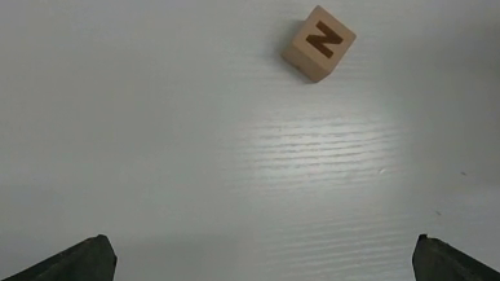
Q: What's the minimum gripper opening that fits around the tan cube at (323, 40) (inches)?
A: Roughly 1.1 in
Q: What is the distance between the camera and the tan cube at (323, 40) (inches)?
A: Roughly 11.7 in
